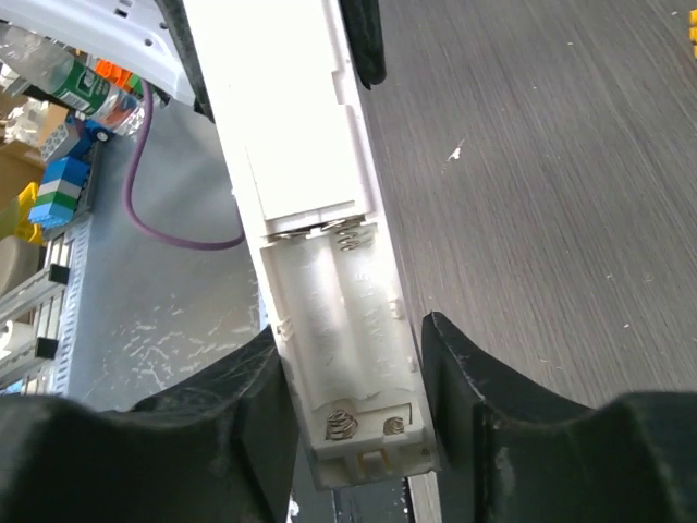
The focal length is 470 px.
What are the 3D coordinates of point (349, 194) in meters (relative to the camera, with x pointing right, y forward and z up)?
(0.000, 0.092, 0.013)

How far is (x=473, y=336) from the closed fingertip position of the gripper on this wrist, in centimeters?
21.8

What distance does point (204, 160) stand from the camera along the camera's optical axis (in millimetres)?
635

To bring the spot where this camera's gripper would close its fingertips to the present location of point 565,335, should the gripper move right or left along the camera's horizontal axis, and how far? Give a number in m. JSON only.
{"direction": "right", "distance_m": 0.141}

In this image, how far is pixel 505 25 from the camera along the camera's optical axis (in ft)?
1.388

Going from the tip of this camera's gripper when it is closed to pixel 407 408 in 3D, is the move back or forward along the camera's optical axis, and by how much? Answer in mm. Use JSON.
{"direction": "back", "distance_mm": 46}

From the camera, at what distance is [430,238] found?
0.394 meters

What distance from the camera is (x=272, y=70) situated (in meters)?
0.090

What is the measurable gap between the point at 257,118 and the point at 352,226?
2.8 centimetres

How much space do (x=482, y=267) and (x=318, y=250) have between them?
0.919 feet

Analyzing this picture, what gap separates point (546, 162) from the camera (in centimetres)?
35.7

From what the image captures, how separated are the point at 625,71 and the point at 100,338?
2.150 ft

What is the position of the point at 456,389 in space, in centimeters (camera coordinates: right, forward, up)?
(2.0, 8.6, -2.4)

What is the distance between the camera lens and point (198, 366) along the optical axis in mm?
501

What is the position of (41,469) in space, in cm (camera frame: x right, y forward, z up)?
(-2.1, 3.3, -1.4)

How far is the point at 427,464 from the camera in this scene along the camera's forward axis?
10.3cm

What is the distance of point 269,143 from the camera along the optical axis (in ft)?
0.301

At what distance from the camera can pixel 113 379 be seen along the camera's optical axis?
584 millimetres

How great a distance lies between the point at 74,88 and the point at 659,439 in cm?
82.8

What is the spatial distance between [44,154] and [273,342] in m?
0.853

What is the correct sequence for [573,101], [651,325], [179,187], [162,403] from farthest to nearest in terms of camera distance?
[179,187] → [573,101] → [651,325] → [162,403]

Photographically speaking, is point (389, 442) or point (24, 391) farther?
point (24, 391)

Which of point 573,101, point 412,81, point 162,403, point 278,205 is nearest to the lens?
point 162,403

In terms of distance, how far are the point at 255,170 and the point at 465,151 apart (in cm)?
34.1

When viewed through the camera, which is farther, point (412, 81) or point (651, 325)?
point (412, 81)

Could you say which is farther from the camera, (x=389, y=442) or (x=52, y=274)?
(x=52, y=274)

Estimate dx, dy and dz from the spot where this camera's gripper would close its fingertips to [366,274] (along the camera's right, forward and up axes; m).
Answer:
(-0.002, -0.047, 0.015)
